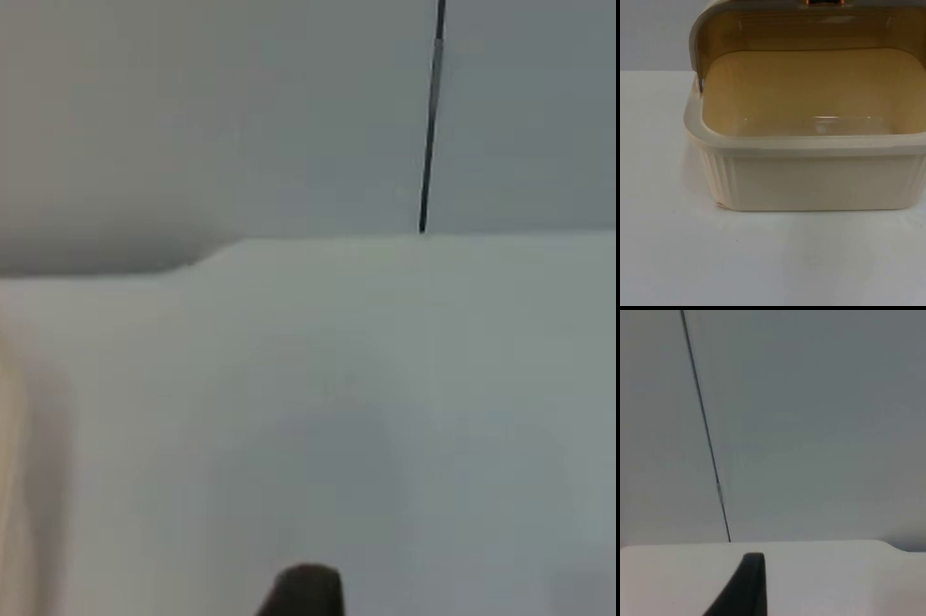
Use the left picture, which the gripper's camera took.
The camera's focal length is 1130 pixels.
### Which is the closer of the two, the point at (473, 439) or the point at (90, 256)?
point at (473, 439)

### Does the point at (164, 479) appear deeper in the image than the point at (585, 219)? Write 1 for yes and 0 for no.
0

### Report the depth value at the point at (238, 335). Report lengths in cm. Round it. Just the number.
63

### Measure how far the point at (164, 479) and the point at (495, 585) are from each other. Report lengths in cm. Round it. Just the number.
17

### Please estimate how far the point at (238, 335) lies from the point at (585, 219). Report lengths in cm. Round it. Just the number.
22

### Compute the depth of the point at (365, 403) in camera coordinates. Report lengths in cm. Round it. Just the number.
60

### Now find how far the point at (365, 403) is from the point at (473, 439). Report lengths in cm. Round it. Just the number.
6

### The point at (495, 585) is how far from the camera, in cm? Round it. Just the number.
52

